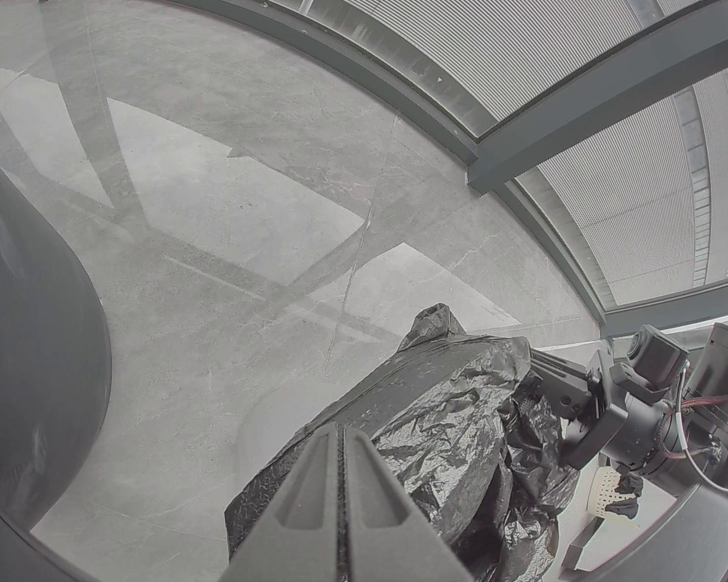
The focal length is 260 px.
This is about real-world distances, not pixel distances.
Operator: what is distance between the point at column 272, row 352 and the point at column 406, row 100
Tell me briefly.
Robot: About 671 mm, straight-line.
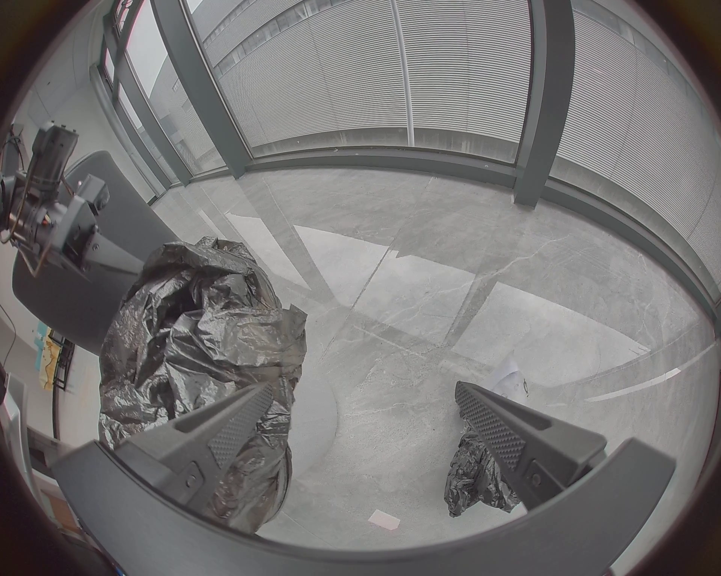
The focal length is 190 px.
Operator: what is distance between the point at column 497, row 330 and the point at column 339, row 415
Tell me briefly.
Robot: About 290 mm, straight-line.
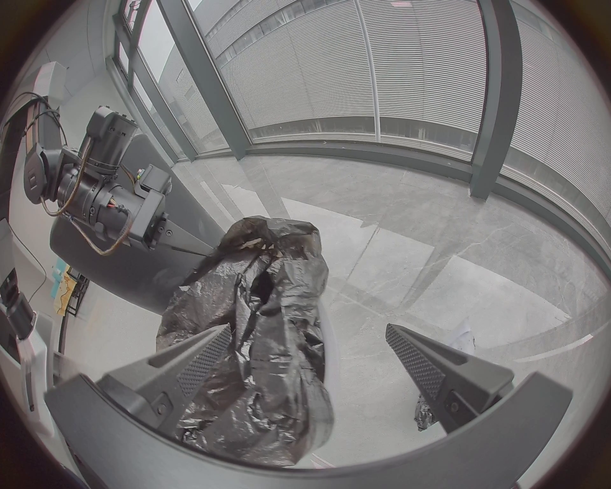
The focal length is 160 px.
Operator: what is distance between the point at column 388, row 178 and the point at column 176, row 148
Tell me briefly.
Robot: About 3896 mm, straight-line.
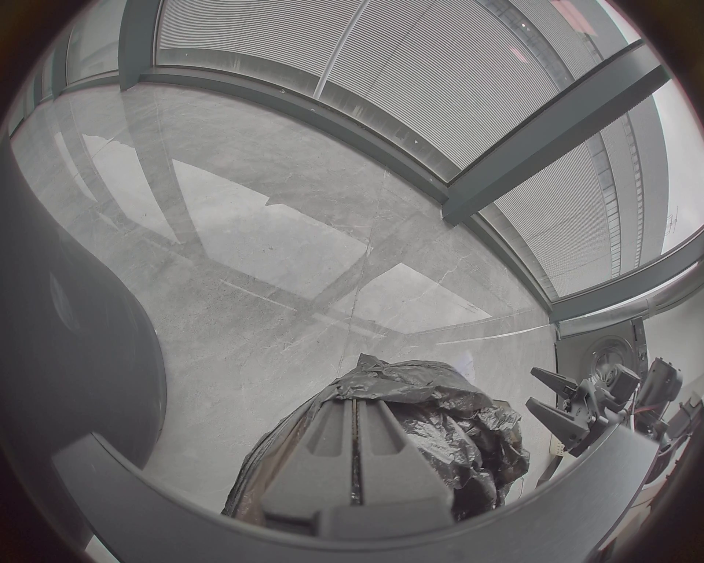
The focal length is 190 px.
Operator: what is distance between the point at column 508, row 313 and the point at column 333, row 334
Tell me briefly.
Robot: About 811 mm, straight-line.
